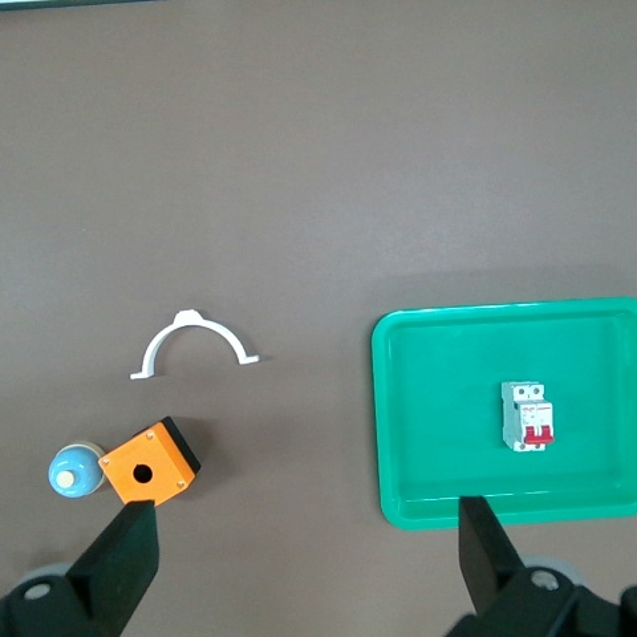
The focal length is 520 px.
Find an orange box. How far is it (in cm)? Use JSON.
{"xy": [154, 467], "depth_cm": 56.2}
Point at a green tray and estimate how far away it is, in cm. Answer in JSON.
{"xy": [442, 358], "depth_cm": 62.4}
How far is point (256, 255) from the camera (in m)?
0.614
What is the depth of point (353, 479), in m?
0.633
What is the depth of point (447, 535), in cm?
63.8
